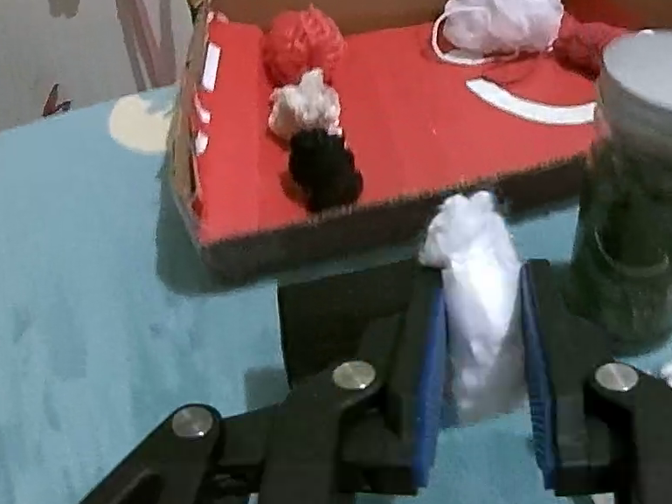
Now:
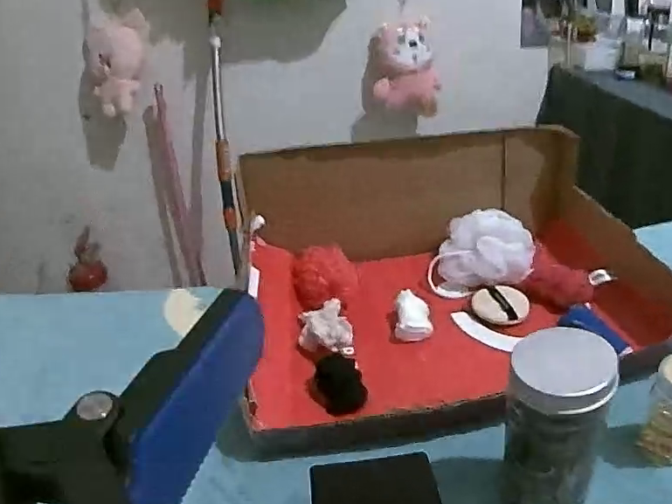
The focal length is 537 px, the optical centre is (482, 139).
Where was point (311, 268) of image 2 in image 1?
[284, 35]
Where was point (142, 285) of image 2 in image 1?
hidden
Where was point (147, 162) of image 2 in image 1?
[111, 1]
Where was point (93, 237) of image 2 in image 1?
[61, 94]
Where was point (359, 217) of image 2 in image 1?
out of view
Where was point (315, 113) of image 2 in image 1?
out of view
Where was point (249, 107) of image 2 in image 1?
out of view
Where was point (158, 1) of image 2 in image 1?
out of view
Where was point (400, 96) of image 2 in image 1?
out of view
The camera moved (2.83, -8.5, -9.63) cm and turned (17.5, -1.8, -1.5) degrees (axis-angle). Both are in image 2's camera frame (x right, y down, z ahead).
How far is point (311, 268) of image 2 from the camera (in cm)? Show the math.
Match in image 1: (284, 35)
Lens distortion: too large to triangulate
Estimated depth ~ 46.4 cm
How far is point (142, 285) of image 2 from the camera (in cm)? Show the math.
Match in image 1: hidden, so can't triangulate
Estimated depth ~ 131.0 cm
